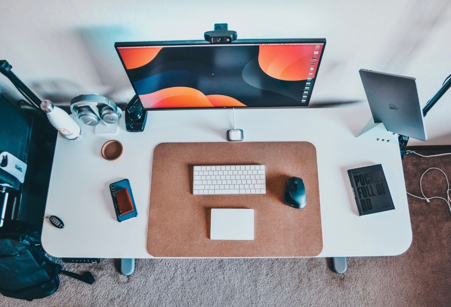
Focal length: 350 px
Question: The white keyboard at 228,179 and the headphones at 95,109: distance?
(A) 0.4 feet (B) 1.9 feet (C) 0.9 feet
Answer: (B) 1.9 feet

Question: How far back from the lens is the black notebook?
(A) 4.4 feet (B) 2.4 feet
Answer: (A) 4.4 feet

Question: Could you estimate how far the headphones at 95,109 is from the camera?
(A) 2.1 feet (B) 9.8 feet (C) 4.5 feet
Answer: (C) 4.5 feet

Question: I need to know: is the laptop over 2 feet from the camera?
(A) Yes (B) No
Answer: (A) Yes

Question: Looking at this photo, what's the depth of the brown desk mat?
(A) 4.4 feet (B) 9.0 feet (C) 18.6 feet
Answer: (A) 4.4 feet

